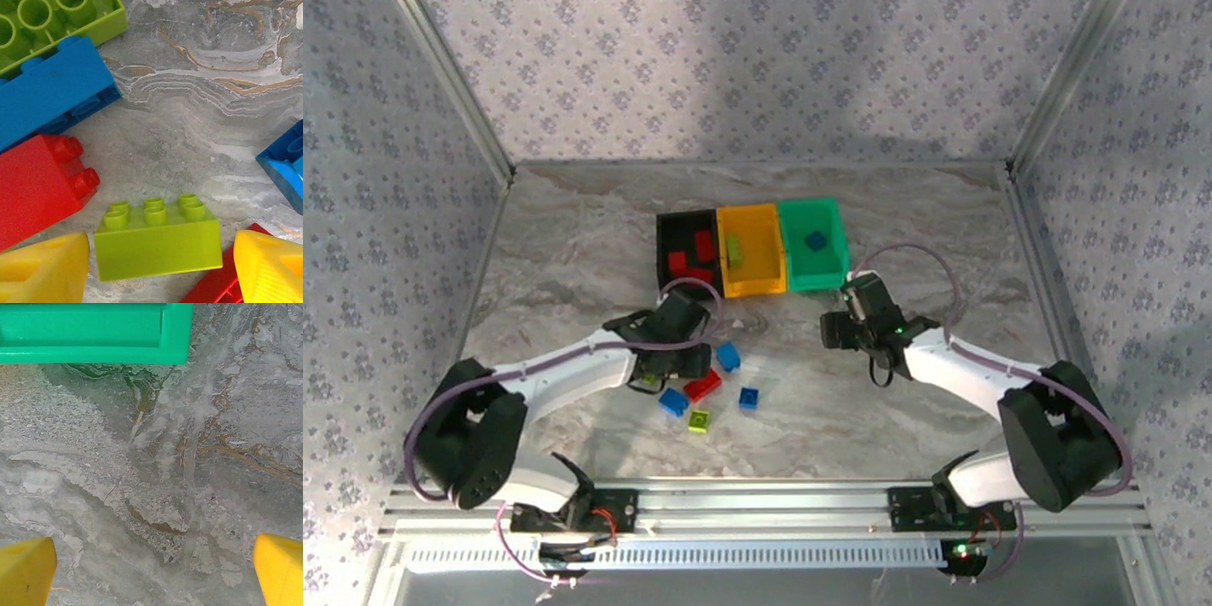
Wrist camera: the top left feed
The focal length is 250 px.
Operator: For alignment with the upturned yellow-green lego near (34, 28), is a left correction of the hand required?
Robot: Yes
Operator: to reach the blue lego near (31, 101) the gripper should move how much each direction in its frame
Robot: Left 4.7 cm, up 5.0 cm and forward 1.8 cm
Operator: I need the distance from the fingertips to the red lego near (22, 189).
Robot: Around 5.5 cm
Operator: how far do I still have to push forward to be even with the upturned yellow-green lego near (34, 28)
Robot: Around 3.7 cm
